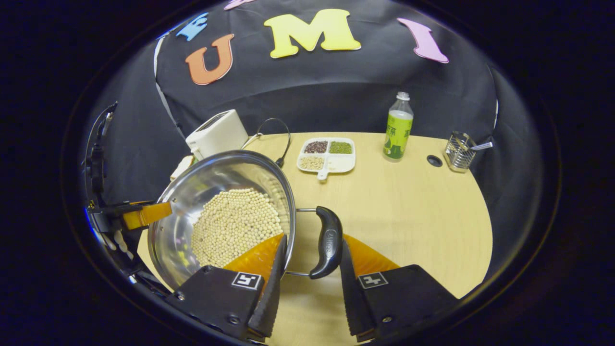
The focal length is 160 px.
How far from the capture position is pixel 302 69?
45.0 centimetres

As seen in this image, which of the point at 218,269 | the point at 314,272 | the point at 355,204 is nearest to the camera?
the point at 218,269

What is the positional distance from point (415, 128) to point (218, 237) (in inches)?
30.74

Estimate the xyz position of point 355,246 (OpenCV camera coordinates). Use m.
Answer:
(0.040, 0.067, 0.114)

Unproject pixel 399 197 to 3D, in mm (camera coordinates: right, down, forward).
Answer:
(211, 55, 307)

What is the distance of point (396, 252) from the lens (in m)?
0.220

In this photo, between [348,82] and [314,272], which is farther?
[348,82]

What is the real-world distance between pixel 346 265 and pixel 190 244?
0.267 meters

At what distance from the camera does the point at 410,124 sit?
29.2 cm

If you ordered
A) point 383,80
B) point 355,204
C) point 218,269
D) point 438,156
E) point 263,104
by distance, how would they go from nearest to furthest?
point 218,269 < point 355,204 < point 438,156 < point 383,80 < point 263,104

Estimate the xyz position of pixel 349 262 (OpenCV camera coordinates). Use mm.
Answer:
(29, 69, 91)

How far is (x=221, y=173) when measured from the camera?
0.778ft

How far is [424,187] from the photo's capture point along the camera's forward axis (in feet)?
1.004

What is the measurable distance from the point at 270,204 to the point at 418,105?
2.211 ft

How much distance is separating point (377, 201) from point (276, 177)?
245 millimetres

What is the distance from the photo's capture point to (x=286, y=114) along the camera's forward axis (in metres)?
0.616

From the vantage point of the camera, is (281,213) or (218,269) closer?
(218,269)

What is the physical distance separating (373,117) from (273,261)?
0.648 metres

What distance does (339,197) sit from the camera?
34.4 cm

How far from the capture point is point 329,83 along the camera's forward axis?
18.97 inches

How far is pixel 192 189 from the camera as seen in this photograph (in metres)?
0.227

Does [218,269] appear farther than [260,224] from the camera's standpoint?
No

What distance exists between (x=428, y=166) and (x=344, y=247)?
411 millimetres
